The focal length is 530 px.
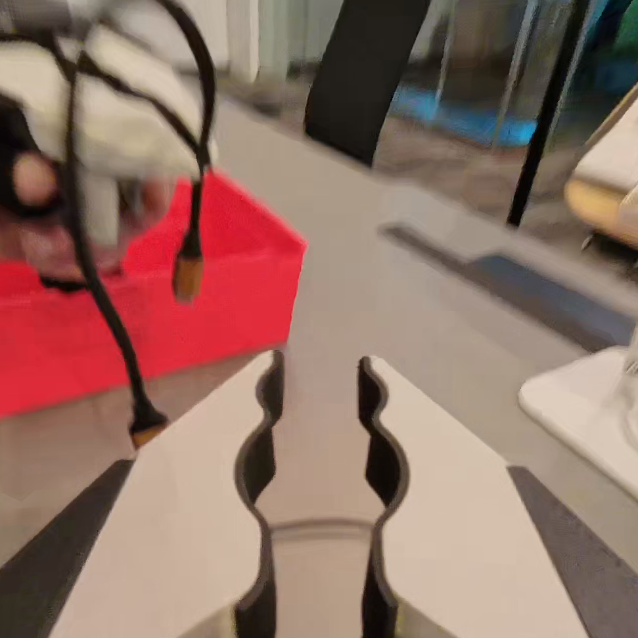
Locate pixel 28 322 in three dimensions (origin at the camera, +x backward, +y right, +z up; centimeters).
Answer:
(-36.8, -19.9, -0.8)

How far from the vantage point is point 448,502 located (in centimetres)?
8.2

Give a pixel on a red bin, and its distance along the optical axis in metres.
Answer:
(69,340), 0.392 metres

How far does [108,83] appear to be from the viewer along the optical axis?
8.40 inches

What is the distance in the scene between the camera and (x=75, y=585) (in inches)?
2.60

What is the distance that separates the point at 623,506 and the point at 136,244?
0.522 meters

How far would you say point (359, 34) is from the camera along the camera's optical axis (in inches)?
55.57

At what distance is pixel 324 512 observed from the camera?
34.4cm

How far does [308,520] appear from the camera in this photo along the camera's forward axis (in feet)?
1.100

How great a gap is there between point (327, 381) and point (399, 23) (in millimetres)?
1072

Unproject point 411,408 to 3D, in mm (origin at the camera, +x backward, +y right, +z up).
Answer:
(-108, 19, -20)

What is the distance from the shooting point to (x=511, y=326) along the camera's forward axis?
57.1 cm

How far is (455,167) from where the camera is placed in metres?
3.489
